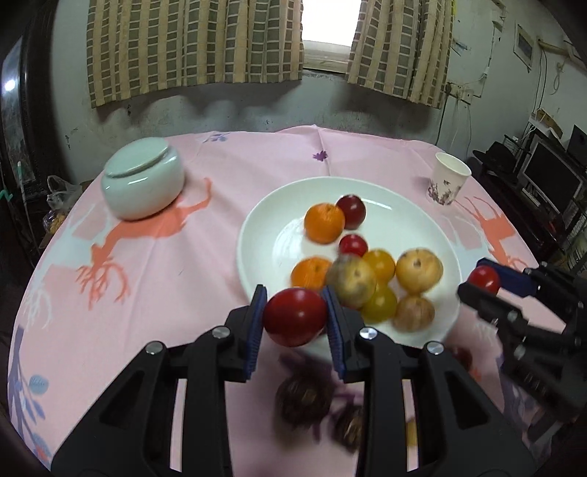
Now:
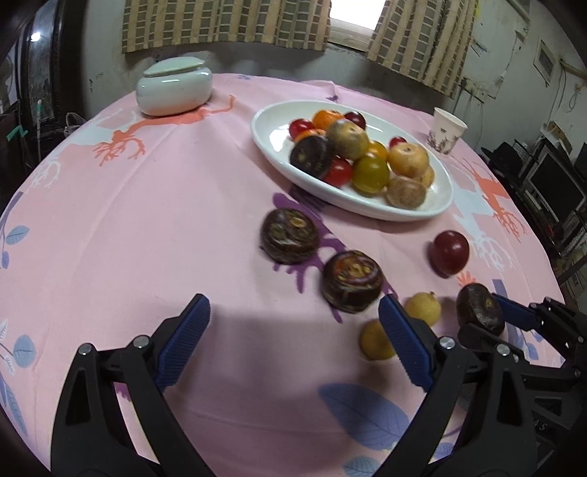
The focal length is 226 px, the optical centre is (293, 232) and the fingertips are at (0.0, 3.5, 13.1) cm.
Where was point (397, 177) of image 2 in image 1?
[406, 301]
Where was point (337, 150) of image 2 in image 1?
[342, 302]
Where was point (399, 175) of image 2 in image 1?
[408, 296]
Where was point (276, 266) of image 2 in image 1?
[294, 426]
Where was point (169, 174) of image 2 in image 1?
[164, 331]
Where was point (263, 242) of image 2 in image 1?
[280, 415]
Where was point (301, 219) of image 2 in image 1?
[311, 390]
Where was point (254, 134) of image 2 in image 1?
[241, 270]
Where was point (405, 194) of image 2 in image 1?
[413, 325]
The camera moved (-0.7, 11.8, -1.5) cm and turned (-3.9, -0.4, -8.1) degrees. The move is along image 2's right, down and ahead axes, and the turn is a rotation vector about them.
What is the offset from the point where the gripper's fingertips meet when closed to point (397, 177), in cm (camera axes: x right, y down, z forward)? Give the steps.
In image 1: (406, 301)
Lens distortion: too large to triangulate
Estimated depth ≈ 19.2 cm
Right of the camera ≈ 9.8 cm
Down from the camera ≈ -5.2 cm
From the fingertips = (right, down, depth) - fingertips = (9.8, -5.2, 19.2) - (0.0, 3.5, 13.1) = (9.8, -8.7, 6.1) cm
Would the fingertips close on that exact spot? no
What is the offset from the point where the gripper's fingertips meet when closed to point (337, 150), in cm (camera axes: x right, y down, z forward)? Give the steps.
In image 1: (342, 302)
Lens distortion: small
Without the rotation = (342, 302) rotated by (3.9, 0.4, 8.1) degrees = (334, 292)
Parallax in y = 292 - 150 = 142 px
Pixels from centre = 292 - 232 = 60 px
Depth = (focal length · move down - pixels from centre · move ahead) / parallax = (226 · 11.8 - 60 · (-1.5)) / 142 = (2666.8 - (-90)) / 142 = 2756.8 / 142 = 19.4 cm
Right of the camera ≈ 4.0 cm
Down from the camera ≈ -7.5 cm
From the fingertips = (right, down, depth) - fingertips = (4.0, -7.5, 19.4) - (0.0, 3.5, 13.1) = (4.0, -11.0, 6.3) cm
Would the fingertips close on that exact spot? no
